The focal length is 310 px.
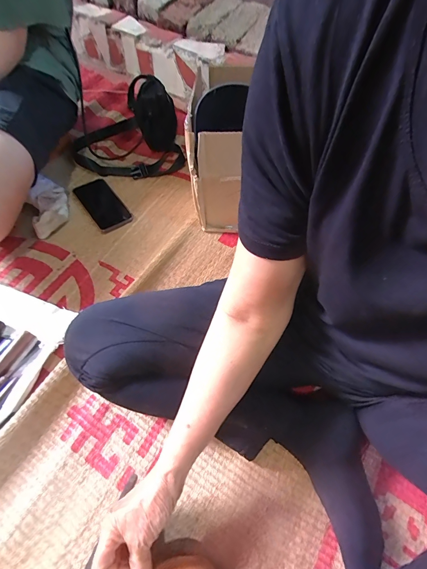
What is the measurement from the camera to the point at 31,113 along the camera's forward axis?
1.913ft

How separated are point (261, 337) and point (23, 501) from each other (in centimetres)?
38.6

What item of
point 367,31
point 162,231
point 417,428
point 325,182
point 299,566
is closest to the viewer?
point 367,31

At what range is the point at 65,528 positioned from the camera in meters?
0.403

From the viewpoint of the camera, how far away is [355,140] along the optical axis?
0.175 meters

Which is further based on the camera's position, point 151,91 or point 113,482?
point 151,91

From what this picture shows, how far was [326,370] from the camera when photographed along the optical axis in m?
0.371

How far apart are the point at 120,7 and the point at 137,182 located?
589 mm

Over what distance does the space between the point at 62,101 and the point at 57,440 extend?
633mm

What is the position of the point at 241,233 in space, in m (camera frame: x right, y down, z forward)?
(0.025, -0.046, 0.279)

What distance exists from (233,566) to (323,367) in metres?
0.276

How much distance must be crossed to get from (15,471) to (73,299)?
0.273 meters

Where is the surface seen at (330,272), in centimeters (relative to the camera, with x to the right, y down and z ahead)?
(9.0, -0.9, 23.9)

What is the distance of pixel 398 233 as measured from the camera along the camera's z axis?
0.194 meters

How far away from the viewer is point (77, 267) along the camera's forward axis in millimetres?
611

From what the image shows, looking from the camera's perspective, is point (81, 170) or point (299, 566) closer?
point (299, 566)

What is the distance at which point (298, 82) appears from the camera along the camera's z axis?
0.569 feet

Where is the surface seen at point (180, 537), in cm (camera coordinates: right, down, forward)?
(-4.3, 32.8, 40.3)

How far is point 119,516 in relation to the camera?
34.3cm

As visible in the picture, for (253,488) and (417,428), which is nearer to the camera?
(417,428)

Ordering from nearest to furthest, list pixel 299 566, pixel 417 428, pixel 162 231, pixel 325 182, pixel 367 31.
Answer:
pixel 367 31 → pixel 325 182 → pixel 417 428 → pixel 299 566 → pixel 162 231

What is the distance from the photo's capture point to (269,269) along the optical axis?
0.277m

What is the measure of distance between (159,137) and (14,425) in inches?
26.36
